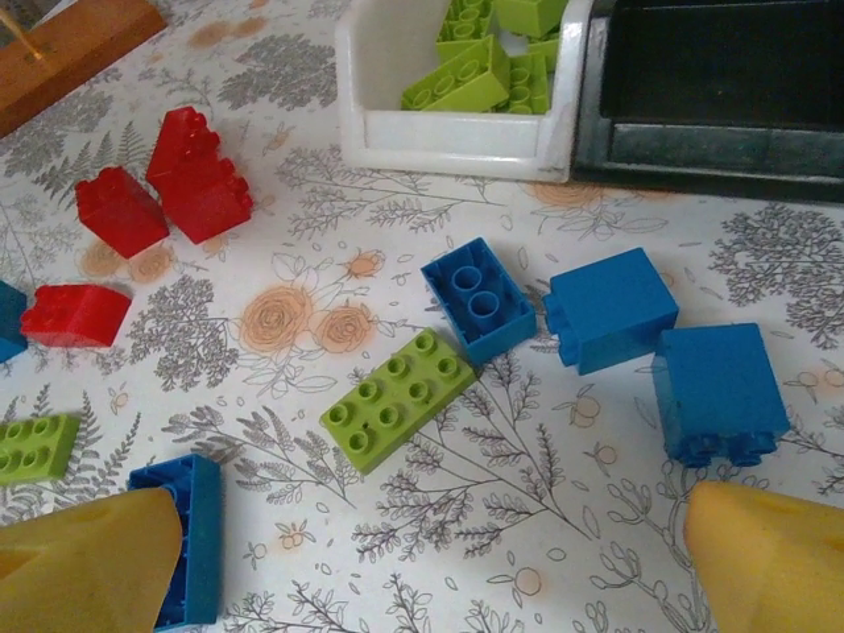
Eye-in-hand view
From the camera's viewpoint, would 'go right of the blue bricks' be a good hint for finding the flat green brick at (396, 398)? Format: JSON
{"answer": "no"}
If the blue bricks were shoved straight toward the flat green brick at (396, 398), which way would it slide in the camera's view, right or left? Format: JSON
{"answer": "left"}
